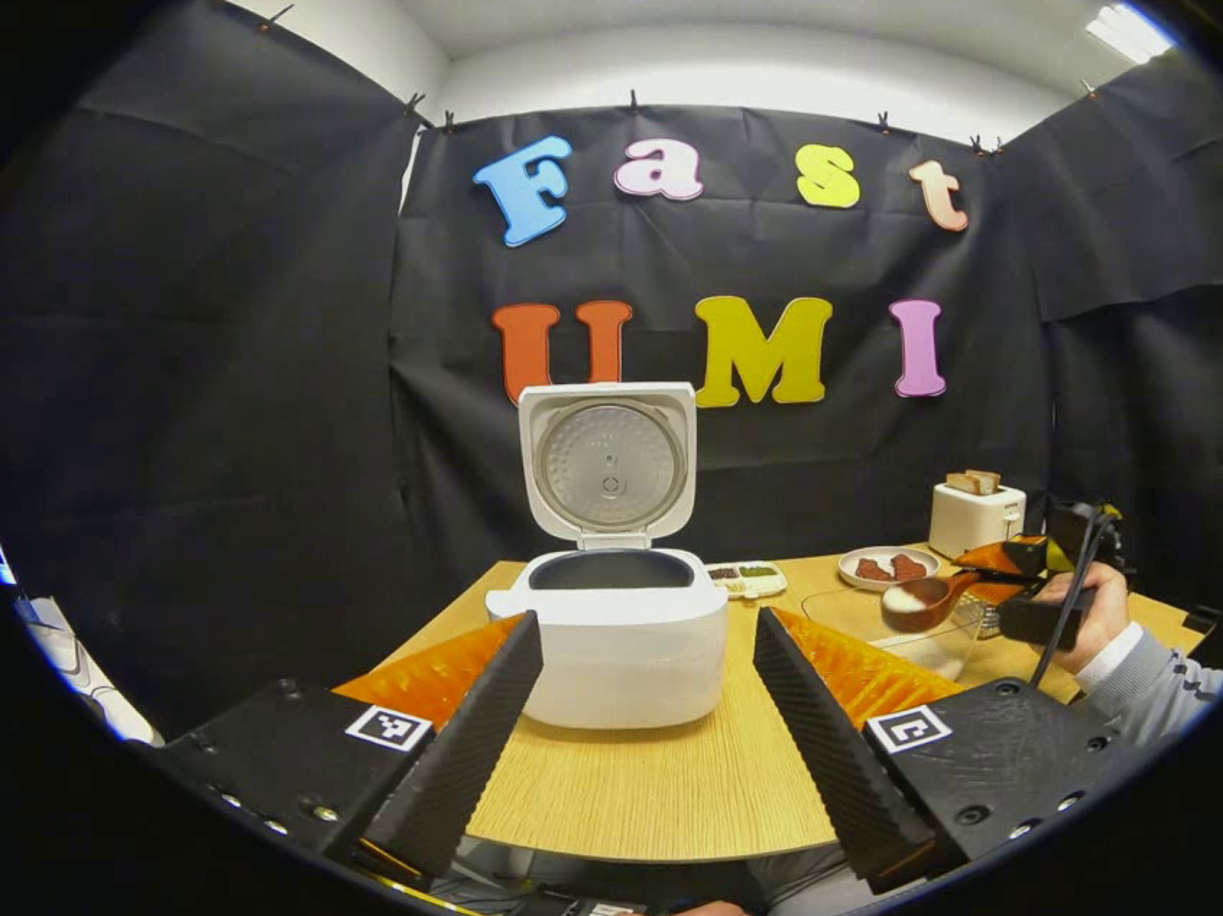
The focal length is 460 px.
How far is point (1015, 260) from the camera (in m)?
0.972
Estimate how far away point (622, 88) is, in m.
1.031
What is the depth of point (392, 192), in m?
0.876
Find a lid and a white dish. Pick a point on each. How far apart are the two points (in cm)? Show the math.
Lid: at (607, 432), depth ≈ 58.3 cm
White dish: at (878, 555), depth ≈ 79.5 cm
Offset in the image plane ≈ 56.3 cm
Depth offset = 79.5 - 58.3 = 21.2 cm
Total distance = √(offset in the image plane² + depth offset²) = √(56.3² + 21.2²) = 60.2 cm
